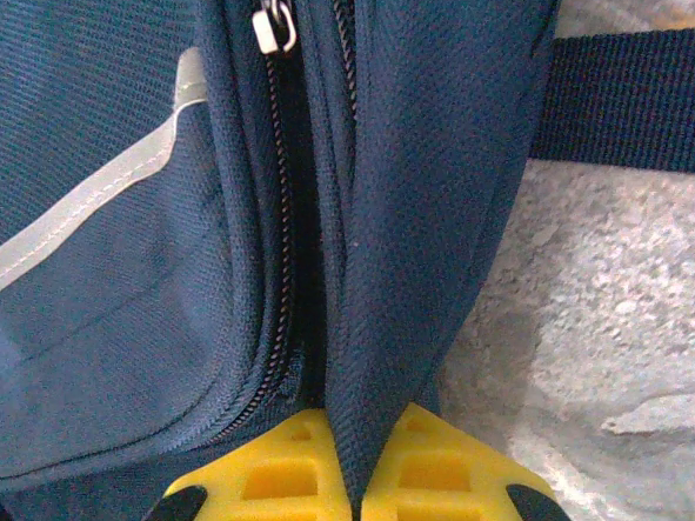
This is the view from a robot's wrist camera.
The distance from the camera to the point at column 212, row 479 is 0.066 metres.
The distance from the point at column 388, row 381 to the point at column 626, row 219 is 0.056 metres.
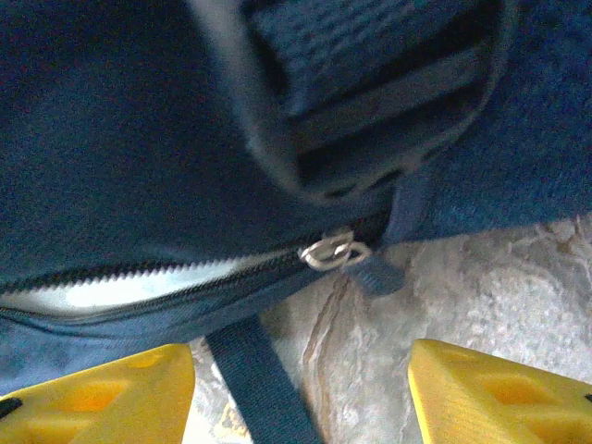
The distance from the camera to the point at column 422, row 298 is 0.144 metres.
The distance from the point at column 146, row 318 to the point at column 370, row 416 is 0.089 metres.
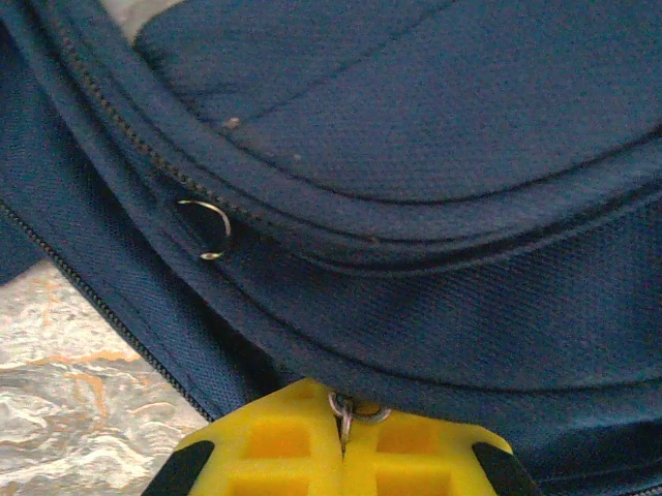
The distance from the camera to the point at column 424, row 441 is 0.065 metres.
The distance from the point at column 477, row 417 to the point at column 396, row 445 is 0.014 metres.
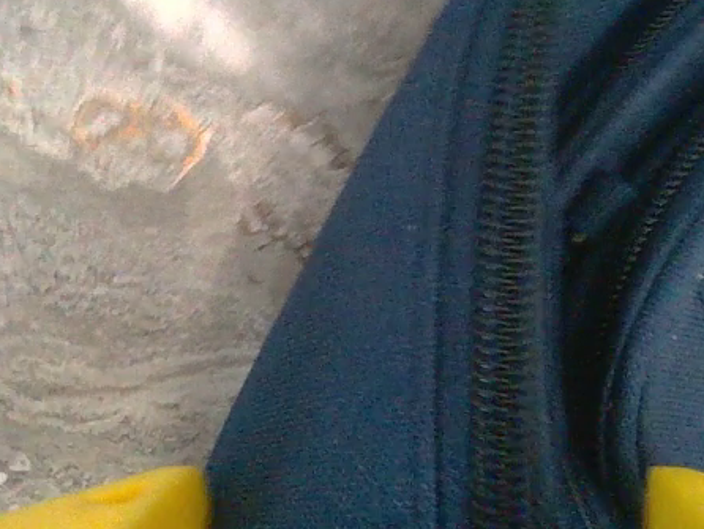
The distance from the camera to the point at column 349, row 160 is 0.128 metres.
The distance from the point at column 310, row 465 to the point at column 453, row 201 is 0.042 metres.
